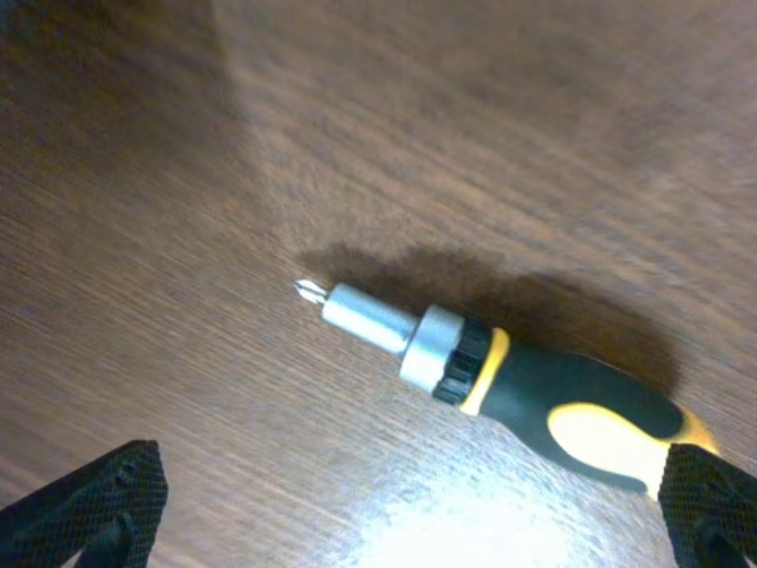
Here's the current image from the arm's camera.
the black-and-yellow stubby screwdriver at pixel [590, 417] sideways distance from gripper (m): right 0.044
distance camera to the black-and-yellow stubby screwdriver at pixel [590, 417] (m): 0.126
